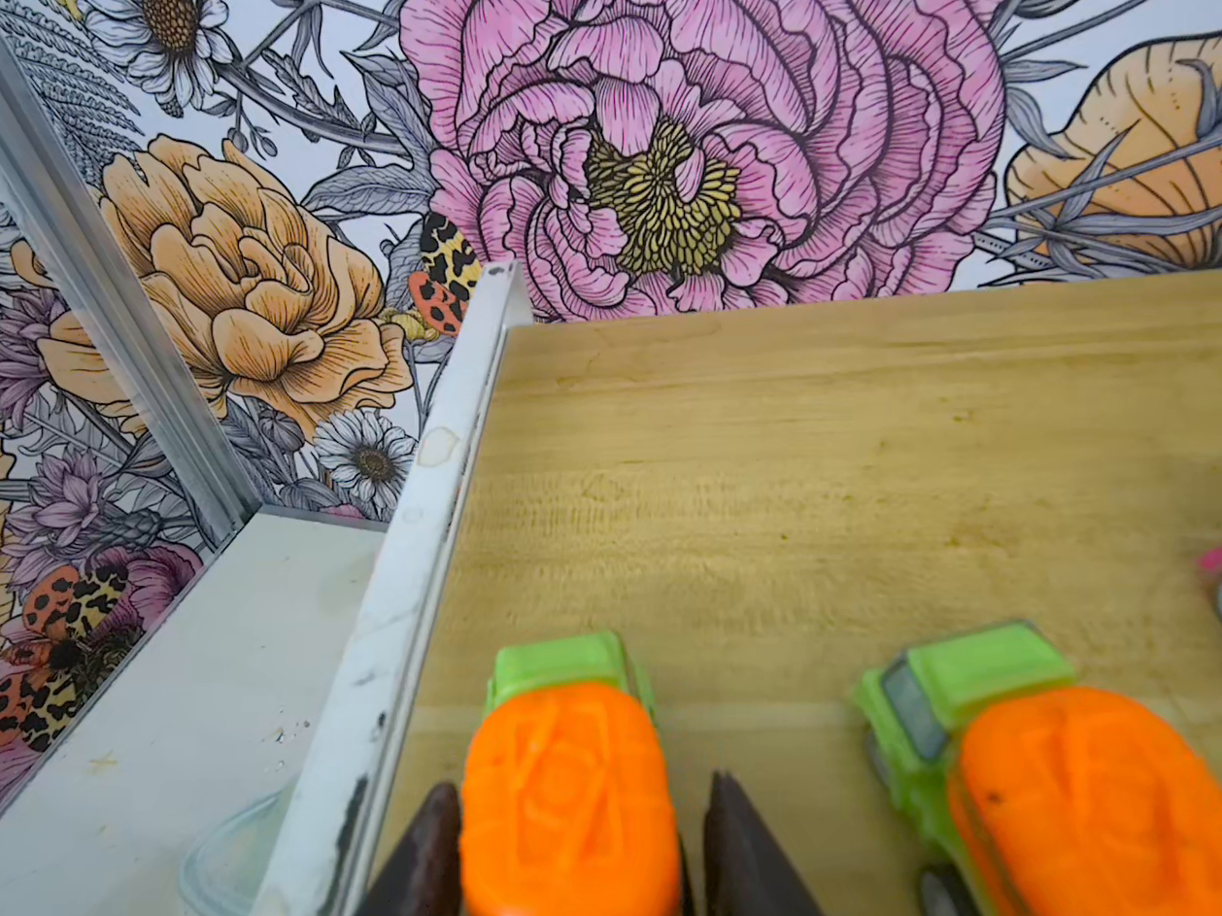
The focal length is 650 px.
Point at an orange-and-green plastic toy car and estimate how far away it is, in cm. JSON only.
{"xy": [1102, 876], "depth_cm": 6.7}
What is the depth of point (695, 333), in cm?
21.6
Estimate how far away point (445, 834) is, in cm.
8.2
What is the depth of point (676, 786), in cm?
11.3
